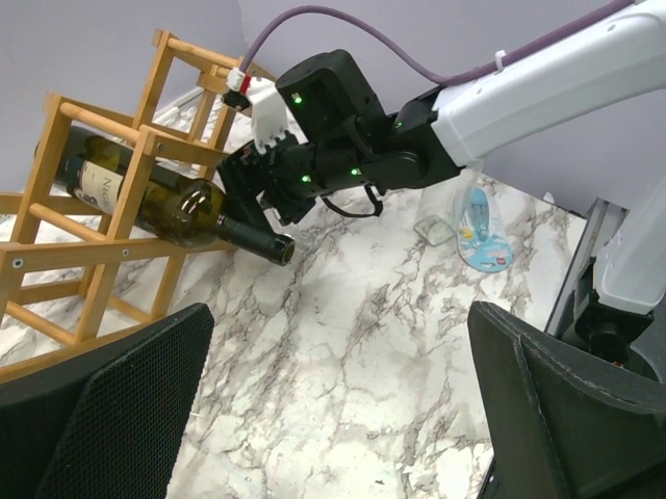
Between the spot at pixel (x=172, y=38) and the spot at pixel (x=522, y=289), the one lying at greater depth is the spot at pixel (x=522, y=289).
Between the spot at pixel (x=146, y=227) and the spot at pixel (x=335, y=229), the one lying at greater depth is the spot at pixel (x=335, y=229).
Between the spot at pixel (x=158, y=364) and the spot at pixel (x=485, y=202), the one lying at greater depth is the spot at pixel (x=485, y=202).
From the lens, the spot at pixel (x=592, y=405) is about 0.071 meters away.
The distance from the spot at pixel (x=146, y=227) to the spot at pixel (x=172, y=38) is 0.229 meters.
The real-world distance between the spot at pixel (x=158, y=364) and the spot at pixel (x=522, y=289) is approximately 0.591 meters.
